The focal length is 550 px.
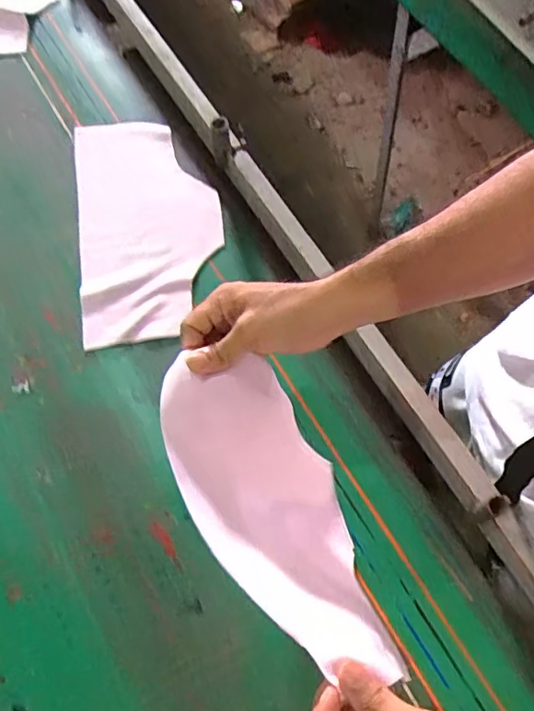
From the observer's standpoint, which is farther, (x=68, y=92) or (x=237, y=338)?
(x=68, y=92)

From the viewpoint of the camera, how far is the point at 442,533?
0.534 metres

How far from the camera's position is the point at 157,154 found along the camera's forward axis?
0.736m

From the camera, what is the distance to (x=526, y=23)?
0.756m

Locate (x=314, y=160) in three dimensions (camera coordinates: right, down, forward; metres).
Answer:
(0.158, -0.623, 1.858)

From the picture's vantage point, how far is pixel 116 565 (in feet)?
1.704

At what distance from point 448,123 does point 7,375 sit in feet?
5.744

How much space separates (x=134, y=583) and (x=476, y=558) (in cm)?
33.4

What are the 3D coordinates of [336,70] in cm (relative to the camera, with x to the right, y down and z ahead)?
(24.6, -97.4, 201.1)

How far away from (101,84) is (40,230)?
0.252 metres

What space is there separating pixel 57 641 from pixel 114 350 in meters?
0.292

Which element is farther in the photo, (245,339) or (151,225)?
(151,225)

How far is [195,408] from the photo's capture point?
0.456 m

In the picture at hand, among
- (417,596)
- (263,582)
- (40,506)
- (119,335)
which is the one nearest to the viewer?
(263,582)

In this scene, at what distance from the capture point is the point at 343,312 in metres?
0.457

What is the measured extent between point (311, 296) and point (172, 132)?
16.02 inches

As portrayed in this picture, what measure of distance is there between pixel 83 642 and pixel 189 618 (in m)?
0.096

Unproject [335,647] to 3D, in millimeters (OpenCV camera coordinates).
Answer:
(46, 196, 350)

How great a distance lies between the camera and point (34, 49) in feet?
2.697

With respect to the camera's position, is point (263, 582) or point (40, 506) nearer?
point (263, 582)

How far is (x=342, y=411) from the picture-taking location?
588 mm

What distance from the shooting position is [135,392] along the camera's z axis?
59.7 centimetres

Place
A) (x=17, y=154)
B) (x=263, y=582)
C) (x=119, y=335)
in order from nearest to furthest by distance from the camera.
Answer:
1. (x=263, y=582)
2. (x=119, y=335)
3. (x=17, y=154)
